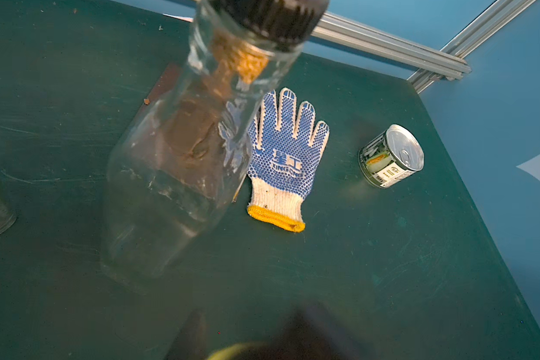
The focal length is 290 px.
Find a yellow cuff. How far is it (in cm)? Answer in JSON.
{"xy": [257, 212], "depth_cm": 32.9}
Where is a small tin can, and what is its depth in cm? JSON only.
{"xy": [390, 158], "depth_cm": 41.5}
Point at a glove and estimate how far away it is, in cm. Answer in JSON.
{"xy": [289, 147], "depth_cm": 39.5}
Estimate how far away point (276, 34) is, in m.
0.062
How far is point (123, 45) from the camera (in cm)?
36.4
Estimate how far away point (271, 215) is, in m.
0.334
